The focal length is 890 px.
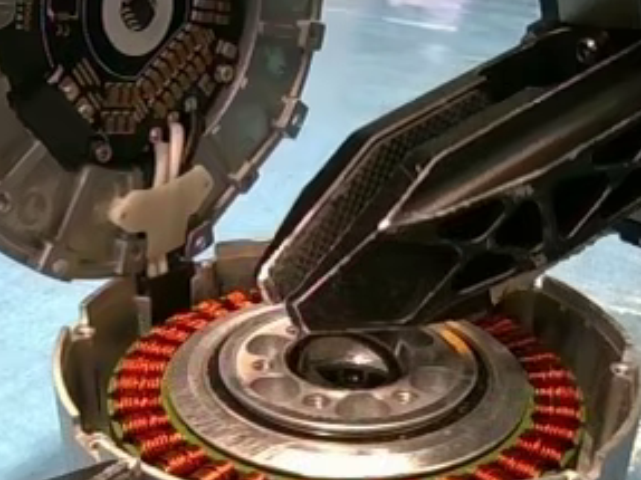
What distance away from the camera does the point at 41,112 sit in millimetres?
140

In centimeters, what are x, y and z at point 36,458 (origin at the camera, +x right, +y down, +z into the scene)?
(-5.3, 4.1, 16.1)

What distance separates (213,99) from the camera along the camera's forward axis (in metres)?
0.168

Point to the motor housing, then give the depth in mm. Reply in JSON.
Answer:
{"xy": [358, 465], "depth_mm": 119}

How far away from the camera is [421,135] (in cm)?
15.3

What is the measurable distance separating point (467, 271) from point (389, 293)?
1.2 cm

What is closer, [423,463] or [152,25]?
[423,463]

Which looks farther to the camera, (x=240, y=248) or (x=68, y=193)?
(x=240, y=248)

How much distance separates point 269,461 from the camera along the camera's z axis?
120 mm

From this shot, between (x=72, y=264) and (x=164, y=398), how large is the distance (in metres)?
0.029

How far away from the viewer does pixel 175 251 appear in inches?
6.56

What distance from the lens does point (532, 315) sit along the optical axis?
0.162 m

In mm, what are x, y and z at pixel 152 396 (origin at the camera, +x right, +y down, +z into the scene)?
(-26, 25, 139)

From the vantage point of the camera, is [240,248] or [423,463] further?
[240,248]

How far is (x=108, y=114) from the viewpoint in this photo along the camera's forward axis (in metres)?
0.151

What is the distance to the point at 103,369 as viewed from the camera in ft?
0.500

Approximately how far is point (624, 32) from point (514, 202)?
4.8 centimetres

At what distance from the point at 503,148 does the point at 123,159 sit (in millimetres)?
66
